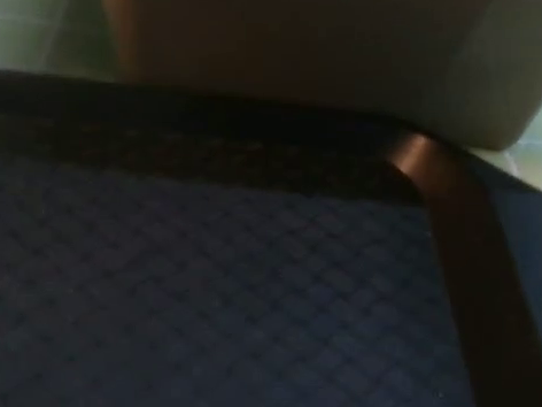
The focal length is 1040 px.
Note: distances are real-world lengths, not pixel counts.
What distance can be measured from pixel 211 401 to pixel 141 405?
19 mm

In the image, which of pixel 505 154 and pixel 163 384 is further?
pixel 505 154

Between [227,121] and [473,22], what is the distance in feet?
0.317

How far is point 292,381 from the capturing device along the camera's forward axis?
299mm

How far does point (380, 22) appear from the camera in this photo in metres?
0.356

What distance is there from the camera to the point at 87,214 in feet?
1.138

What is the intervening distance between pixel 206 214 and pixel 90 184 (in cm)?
4.0

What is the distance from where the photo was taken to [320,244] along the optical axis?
34.8 centimetres

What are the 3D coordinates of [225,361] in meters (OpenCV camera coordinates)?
(-0.013, 0.045, 0.303)

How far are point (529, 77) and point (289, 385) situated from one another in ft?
0.504

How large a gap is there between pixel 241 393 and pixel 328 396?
0.025 meters

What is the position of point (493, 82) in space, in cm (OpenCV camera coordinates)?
(8.2, -4.5, 37.7)

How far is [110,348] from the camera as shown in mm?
302

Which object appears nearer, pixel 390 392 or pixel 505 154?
pixel 390 392

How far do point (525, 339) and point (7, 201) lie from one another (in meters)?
0.169

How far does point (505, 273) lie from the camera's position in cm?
31.5

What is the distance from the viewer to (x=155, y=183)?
1.190ft

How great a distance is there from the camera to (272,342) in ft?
1.021

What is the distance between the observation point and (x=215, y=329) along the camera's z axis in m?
0.312

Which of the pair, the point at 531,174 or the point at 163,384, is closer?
the point at 163,384

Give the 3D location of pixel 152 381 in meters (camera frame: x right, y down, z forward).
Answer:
(-0.032, 0.049, 0.294)
